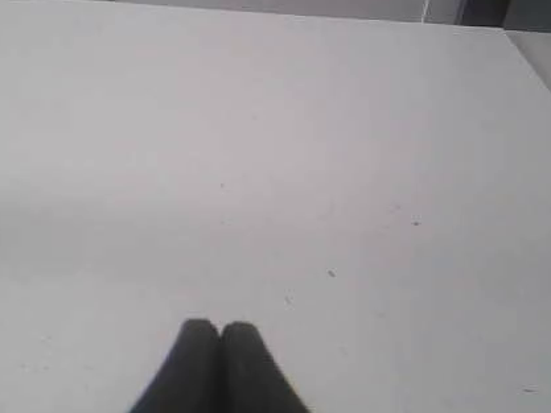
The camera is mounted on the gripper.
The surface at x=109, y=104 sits 51.0 cm from the camera.
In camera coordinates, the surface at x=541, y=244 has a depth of 41.1 cm.
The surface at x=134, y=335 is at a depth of 32.6 cm.
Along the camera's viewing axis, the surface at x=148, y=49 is 59.6 cm out.
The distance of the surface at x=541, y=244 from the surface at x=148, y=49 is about 37.3 cm.
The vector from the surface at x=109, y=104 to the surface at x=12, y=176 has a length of 11.4 cm.
